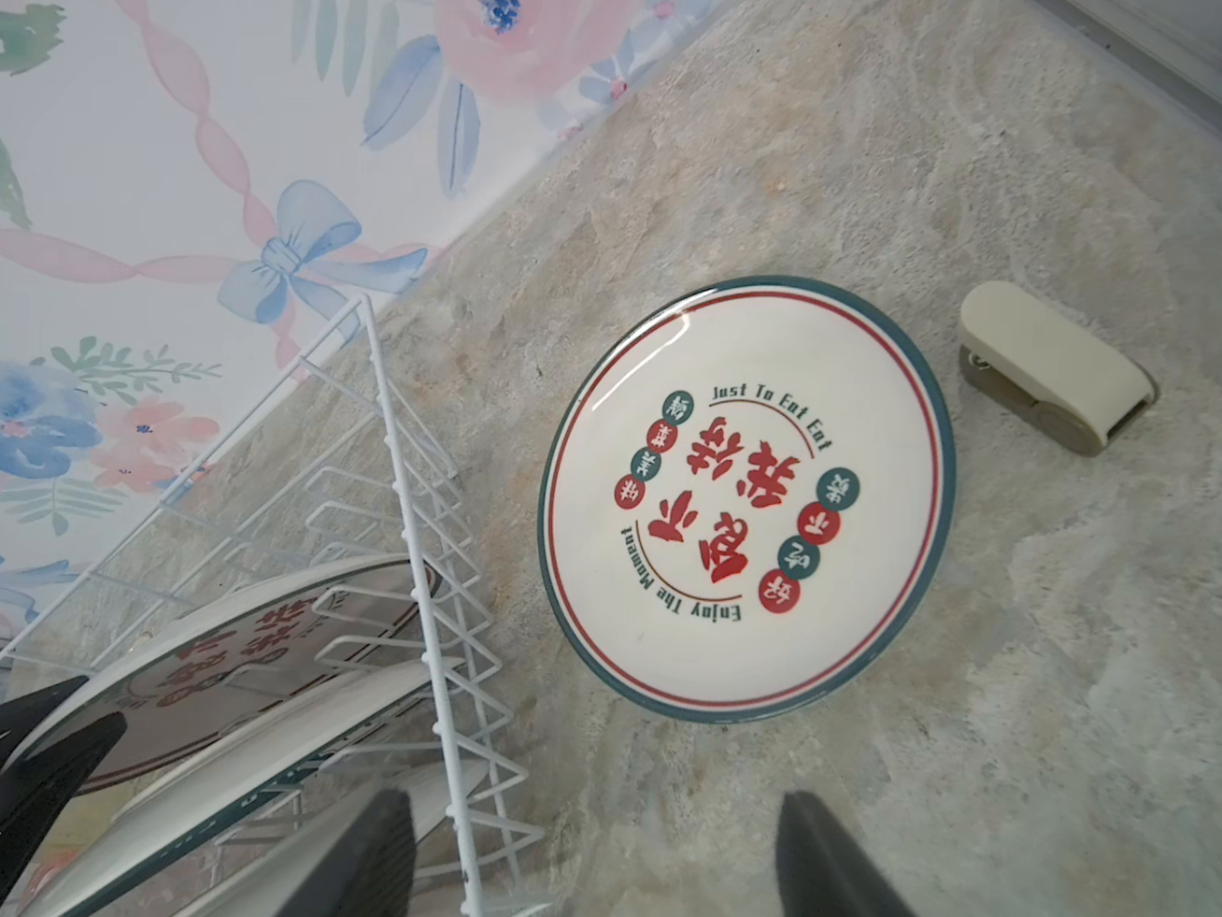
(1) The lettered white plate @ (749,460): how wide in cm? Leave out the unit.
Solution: 19.7
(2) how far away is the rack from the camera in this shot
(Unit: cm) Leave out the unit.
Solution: 47.2
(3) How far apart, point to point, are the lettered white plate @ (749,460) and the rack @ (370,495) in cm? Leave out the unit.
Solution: 29.6
